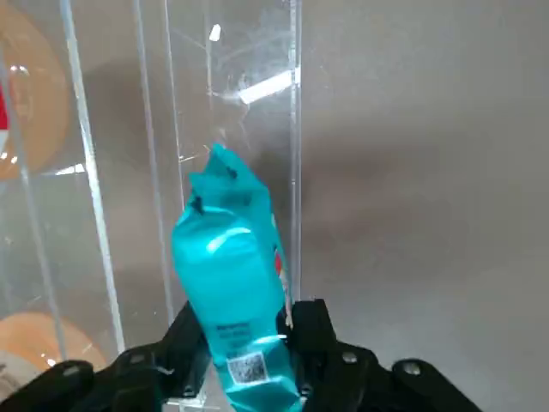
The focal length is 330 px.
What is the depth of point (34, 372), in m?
0.127
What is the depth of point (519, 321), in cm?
19.5
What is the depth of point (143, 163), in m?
0.204
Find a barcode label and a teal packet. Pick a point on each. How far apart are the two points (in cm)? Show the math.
Barcode label: pixel (246, 369), depth ≈ 11.2 cm
Teal packet: pixel (229, 261), depth ≈ 9.9 cm
Offset across the image ≈ 3.9 cm
Depth offset = 11.2 − 9.9 = 1.3 cm
Straight-line distance = √(offset across the image² + depth offset²) = √(3.9² + 1.3²) = 4.1 cm
